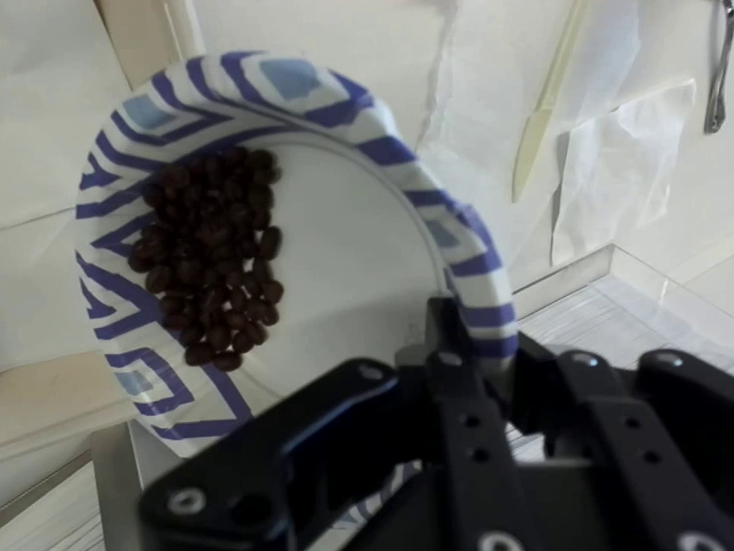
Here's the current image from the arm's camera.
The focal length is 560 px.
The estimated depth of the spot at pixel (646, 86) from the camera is 397 mm.
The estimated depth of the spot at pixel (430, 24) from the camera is 297 mm.
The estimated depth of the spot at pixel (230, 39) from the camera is 254 mm.
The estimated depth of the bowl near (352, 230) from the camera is 185 mm.
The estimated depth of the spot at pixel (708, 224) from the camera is 538 mm.
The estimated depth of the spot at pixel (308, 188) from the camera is 183 mm.
